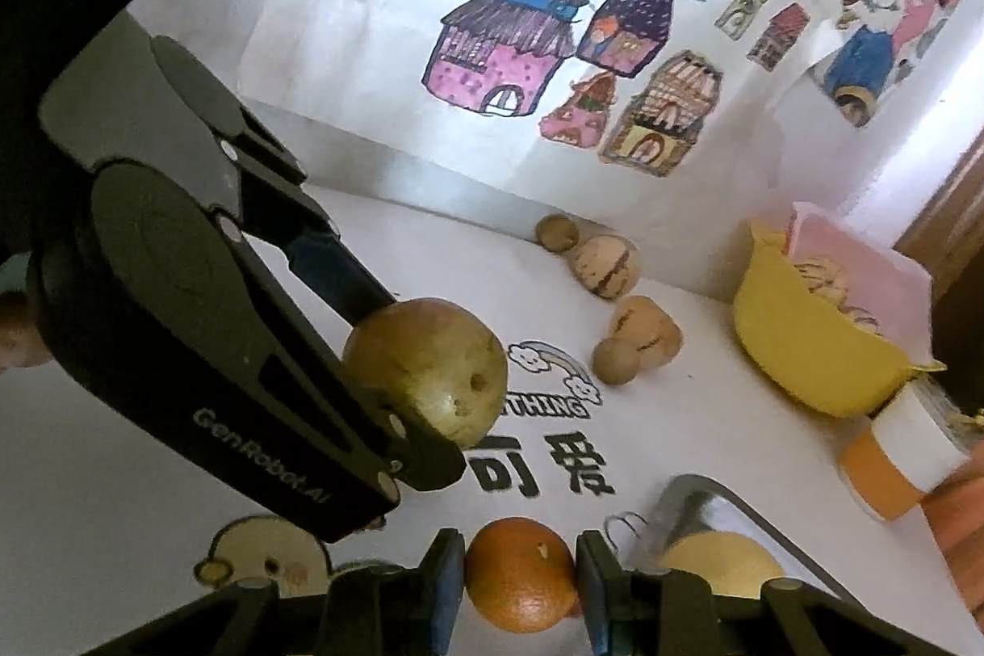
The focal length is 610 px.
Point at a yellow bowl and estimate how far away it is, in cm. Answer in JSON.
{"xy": [843, 371], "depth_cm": 43.1}
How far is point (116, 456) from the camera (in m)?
0.154
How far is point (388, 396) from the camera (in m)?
0.170
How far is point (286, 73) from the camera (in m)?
0.265
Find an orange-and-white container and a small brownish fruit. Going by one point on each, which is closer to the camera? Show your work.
Orange-and-white container: at (910, 447), depth ≈ 39.2 cm
Small brownish fruit: at (425, 349), depth ≈ 17.2 cm
Comparison: 17.2 < 39.2
Answer: small brownish fruit
